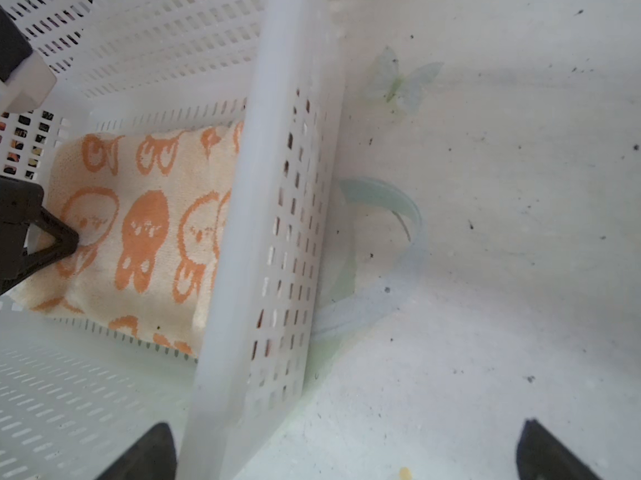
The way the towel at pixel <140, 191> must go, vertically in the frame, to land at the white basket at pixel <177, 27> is up.
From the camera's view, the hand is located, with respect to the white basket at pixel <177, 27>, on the right.
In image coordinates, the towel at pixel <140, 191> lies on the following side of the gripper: left.
